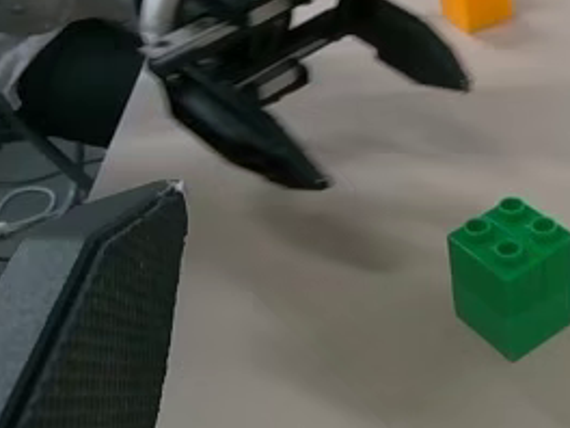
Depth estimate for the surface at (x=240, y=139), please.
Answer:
31.2cm.
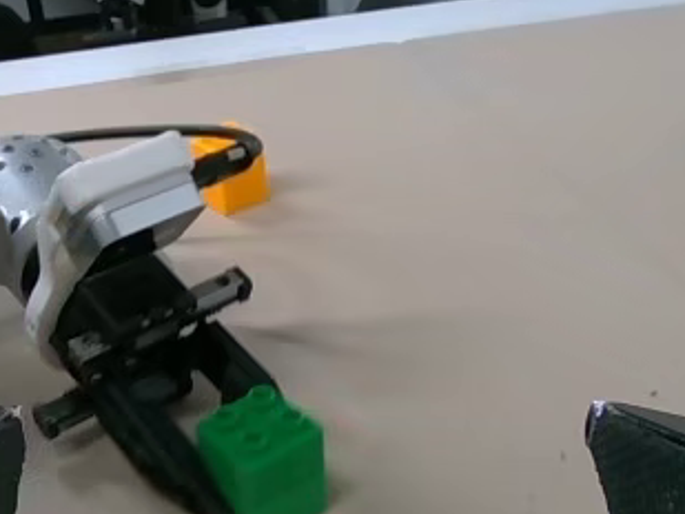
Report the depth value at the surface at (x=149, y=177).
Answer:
30.3cm.
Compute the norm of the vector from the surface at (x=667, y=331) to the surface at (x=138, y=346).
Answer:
23.5cm.
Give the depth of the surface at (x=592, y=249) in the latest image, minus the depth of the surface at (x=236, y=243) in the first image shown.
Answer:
12.1cm.
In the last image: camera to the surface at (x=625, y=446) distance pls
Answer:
9.8cm.
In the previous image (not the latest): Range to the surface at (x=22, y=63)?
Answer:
91.4cm.
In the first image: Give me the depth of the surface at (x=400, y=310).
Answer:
30.4cm.
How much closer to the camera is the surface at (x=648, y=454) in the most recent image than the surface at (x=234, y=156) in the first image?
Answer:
22.6cm.
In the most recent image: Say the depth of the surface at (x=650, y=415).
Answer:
9.7cm.
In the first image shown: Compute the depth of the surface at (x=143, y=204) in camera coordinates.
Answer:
9.3cm.
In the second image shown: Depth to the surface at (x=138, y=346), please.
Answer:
32.8cm.
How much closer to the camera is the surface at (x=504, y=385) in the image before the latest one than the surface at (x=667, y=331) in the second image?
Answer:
13.9cm.
